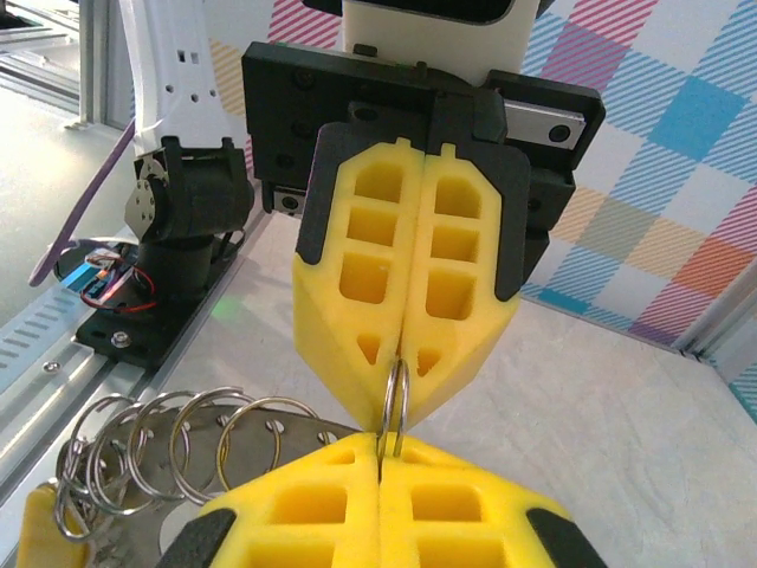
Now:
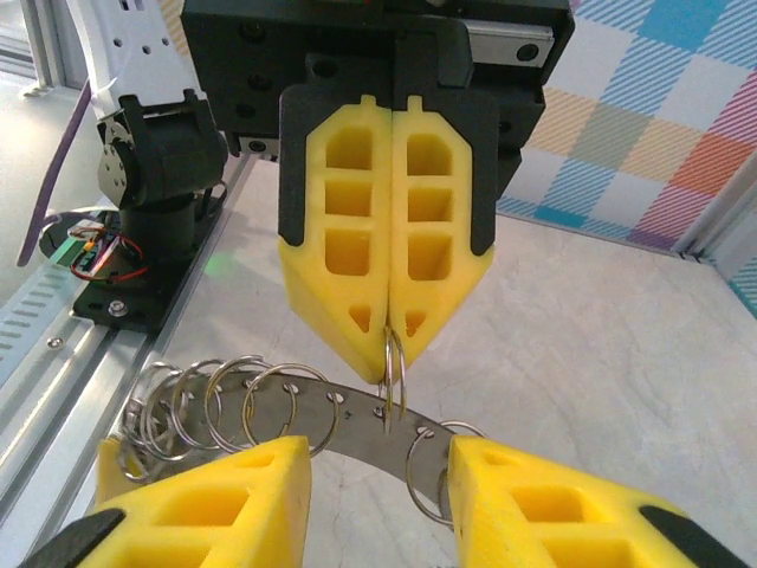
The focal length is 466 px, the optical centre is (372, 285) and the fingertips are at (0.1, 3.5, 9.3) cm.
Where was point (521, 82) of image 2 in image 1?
[551, 166]
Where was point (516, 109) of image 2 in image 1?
[546, 187]
